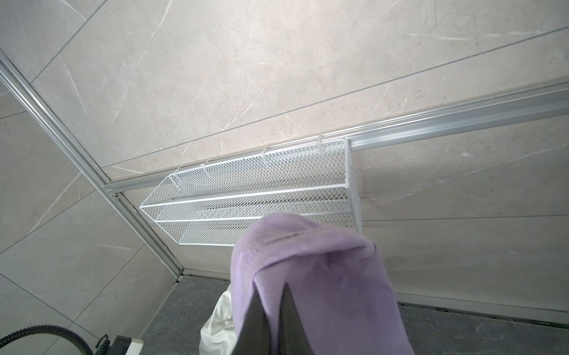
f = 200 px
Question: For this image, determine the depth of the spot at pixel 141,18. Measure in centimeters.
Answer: Approximately 33.5 centimetres

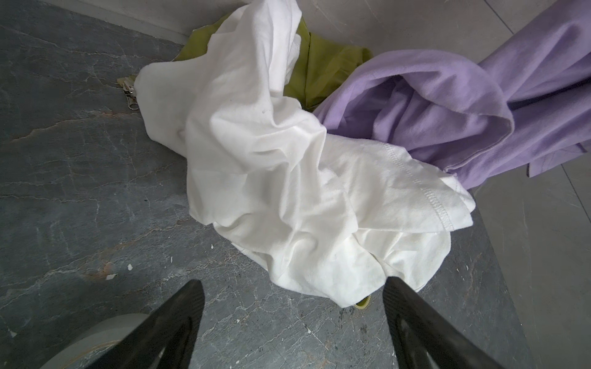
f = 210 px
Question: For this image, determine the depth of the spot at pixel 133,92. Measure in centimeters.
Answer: Approximately 23.7 centimetres

